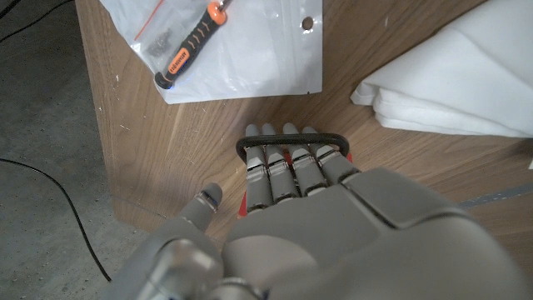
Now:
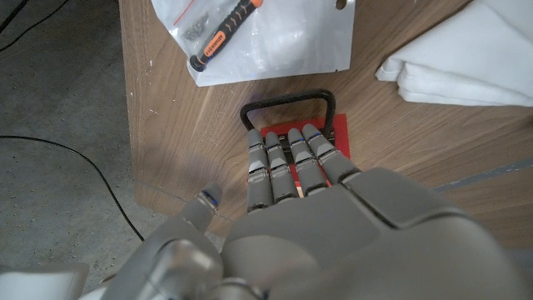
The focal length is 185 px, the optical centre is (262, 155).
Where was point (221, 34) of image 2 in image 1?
[184, 51]
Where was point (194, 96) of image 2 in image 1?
[165, 113]
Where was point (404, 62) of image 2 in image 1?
[378, 86]
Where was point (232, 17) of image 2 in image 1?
[195, 34]
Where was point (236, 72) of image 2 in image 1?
[206, 90]
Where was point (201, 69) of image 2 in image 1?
[168, 86]
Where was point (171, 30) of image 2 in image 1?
[133, 45]
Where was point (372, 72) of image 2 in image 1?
[347, 96]
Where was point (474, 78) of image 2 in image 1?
[451, 107]
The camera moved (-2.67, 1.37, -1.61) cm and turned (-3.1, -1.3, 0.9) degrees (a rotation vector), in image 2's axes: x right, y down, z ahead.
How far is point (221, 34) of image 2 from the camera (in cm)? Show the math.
In image 1: (184, 51)
Lens distortion: small, but non-square pixels can throw off triangulation
Depth by eye ~ 17.3 cm
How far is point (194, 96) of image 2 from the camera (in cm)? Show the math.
In image 1: (165, 113)
Lens distortion: small
Without the rotation = (165, 113) rotated by (3.1, 1.3, -0.9) degrees = (168, 104)
Disparity in x = 168 - 194 = -26 px
Pixels from centre = 168 - 262 = -94 px
Depth = (focal length * move right - pixels from centre * move ahead) / disparity = (185 * (-2.67) - (-94) * (-1.61)) / (-26) = (-493.95 - 151.34) / (-26) = -645.29 / (-26) = 24.8 cm
